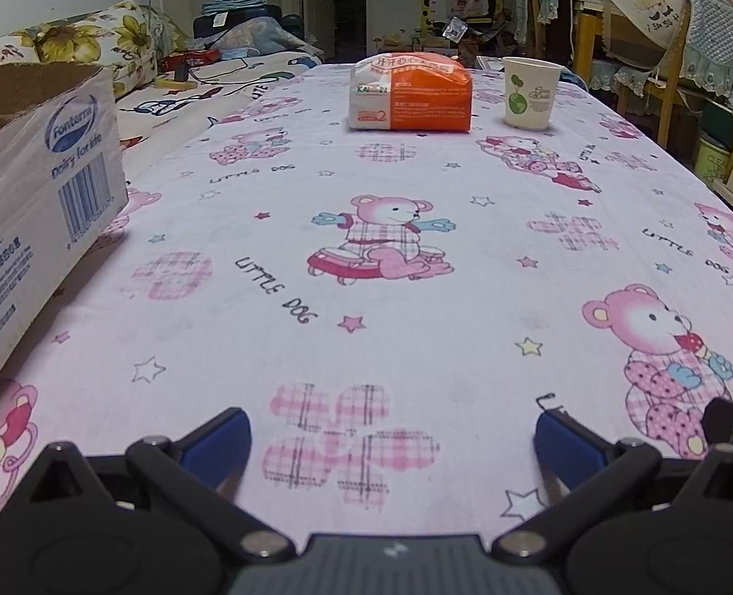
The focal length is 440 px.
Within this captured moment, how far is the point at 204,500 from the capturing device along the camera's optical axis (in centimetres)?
7.0

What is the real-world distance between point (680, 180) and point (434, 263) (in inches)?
12.39

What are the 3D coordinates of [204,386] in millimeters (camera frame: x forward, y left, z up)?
(159, 63, -34)

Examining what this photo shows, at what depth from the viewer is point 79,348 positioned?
177 millimetres

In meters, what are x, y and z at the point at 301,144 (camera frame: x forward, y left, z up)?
(0.387, 0.061, 0.141)

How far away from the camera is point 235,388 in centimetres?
15.8

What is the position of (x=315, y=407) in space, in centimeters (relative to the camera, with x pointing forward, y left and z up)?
(15.0, 1.8, -3.8)

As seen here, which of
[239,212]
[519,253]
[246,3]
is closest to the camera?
[519,253]

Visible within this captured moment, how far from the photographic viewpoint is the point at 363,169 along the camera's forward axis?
0.33 meters

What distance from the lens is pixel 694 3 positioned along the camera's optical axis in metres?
1.00

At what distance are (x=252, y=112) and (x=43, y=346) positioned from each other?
1.397 feet

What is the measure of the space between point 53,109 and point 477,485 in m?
0.23

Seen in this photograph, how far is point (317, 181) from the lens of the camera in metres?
0.31

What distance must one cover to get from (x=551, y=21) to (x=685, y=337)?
6.960 feet

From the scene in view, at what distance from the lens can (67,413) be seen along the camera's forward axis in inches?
5.73

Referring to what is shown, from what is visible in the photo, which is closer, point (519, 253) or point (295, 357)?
point (295, 357)

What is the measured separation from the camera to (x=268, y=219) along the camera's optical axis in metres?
0.27

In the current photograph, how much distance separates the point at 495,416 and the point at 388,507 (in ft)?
0.16

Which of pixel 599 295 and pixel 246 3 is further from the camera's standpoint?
pixel 246 3

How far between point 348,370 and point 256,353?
39 millimetres

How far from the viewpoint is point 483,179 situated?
1.017ft

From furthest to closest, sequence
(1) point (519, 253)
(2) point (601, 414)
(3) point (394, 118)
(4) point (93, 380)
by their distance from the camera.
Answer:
(3) point (394, 118)
(1) point (519, 253)
(4) point (93, 380)
(2) point (601, 414)

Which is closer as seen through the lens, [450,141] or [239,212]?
[239,212]
